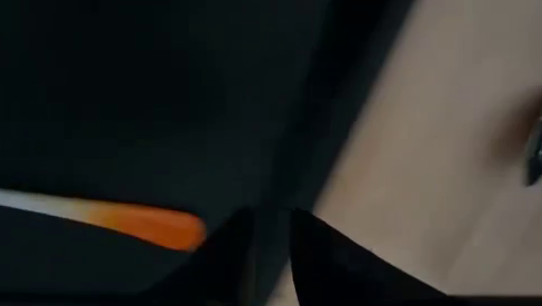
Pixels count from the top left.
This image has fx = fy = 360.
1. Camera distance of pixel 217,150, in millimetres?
141mm.
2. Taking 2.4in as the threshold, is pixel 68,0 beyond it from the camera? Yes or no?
Yes.
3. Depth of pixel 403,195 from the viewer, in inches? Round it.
8in.
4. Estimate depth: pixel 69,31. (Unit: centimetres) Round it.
11cm.
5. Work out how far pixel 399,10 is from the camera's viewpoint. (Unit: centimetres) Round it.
15cm.
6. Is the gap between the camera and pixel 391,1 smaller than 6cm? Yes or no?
No.
